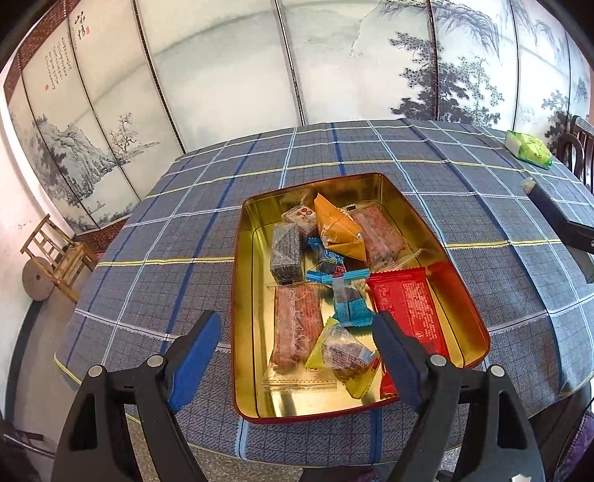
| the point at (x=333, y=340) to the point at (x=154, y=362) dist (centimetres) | 12.3 |
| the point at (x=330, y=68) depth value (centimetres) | 59.3 |
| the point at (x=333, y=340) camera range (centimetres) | 15.4 |
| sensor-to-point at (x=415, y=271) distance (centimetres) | 19.9 |
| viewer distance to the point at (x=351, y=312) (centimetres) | 17.6 |
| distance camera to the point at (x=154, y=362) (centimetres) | 6.3 |
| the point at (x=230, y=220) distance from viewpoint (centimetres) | 33.2 |
